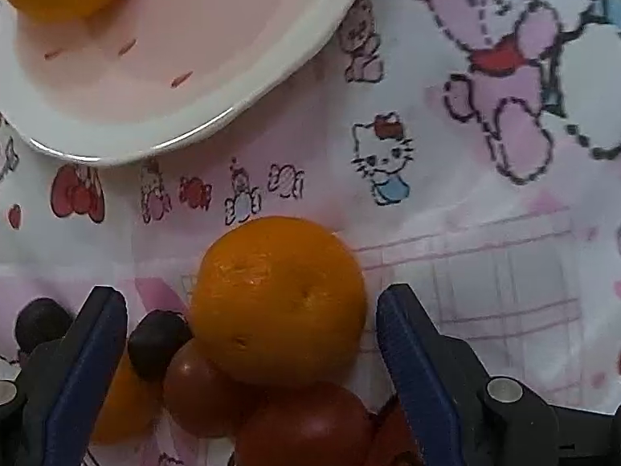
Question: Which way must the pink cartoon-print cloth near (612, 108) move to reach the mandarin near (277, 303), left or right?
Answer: left

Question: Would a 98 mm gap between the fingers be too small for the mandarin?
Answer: no

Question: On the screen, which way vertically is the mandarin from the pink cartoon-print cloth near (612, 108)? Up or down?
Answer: down

